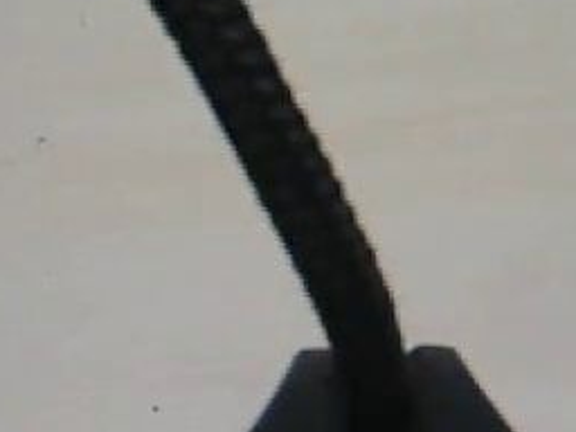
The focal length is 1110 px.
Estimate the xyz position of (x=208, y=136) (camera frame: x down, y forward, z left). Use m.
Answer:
(-0.029, 0.400, 0.029)

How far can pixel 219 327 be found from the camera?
1.203ft

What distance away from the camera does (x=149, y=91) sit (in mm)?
409

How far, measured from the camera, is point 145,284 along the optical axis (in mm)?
374

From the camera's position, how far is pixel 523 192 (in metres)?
0.389

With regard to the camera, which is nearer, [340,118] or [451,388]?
[451,388]

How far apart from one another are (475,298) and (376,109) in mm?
81

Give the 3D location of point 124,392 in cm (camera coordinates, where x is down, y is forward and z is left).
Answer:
(5.6, 35.7, 5.1)

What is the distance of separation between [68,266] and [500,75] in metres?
0.172

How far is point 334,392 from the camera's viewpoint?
0.104 m

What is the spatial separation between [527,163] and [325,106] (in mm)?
76

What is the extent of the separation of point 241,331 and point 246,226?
3.9 centimetres

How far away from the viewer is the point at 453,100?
40.7 centimetres

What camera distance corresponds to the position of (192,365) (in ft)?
1.183

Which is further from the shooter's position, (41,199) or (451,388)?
(41,199)

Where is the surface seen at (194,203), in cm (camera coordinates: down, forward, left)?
(-0.4, 38.7, 3.2)

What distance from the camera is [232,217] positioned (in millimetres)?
385

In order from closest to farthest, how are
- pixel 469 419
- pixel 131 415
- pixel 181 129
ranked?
pixel 469 419 < pixel 131 415 < pixel 181 129

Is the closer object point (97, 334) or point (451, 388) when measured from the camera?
point (451, 388)

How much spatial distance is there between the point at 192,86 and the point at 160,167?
0.118 feet

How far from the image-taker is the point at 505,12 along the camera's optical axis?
0.425 metres

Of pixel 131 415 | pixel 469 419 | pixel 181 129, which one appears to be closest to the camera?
pixel 469 419

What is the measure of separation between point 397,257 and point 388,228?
1.2 cm
